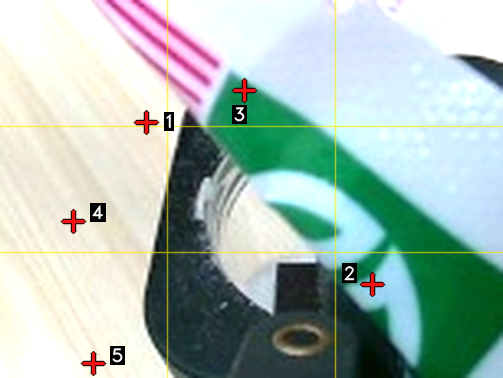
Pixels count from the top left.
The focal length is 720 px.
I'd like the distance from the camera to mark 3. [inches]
2.5 inches
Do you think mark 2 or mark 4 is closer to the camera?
Mark 2
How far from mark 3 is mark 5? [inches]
6.4 inches
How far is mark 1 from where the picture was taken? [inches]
10.5 inches
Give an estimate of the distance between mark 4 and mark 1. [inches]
1.8 inches
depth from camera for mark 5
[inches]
8.2 inches
